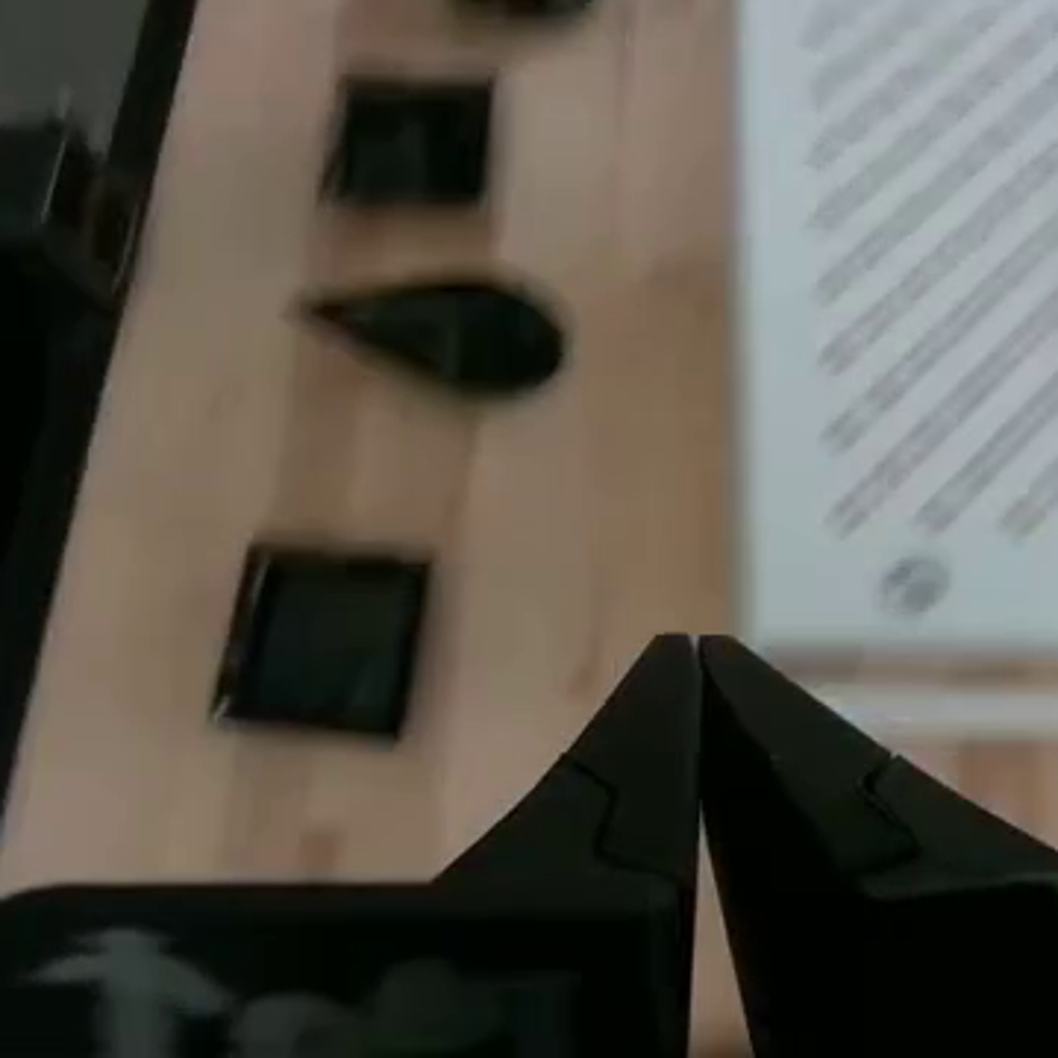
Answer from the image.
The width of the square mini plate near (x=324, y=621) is 0.059 meters.
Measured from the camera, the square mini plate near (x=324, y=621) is 0.311 meters away.
